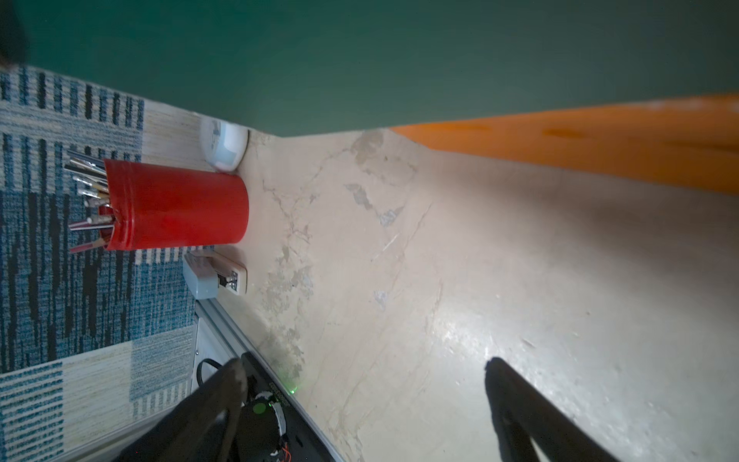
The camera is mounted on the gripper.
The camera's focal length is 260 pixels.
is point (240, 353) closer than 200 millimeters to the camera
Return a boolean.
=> False
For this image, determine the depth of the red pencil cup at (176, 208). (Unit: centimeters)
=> 33.2
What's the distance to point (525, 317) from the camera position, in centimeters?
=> 16.8
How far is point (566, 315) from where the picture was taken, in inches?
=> 6.1
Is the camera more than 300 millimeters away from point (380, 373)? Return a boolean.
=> False
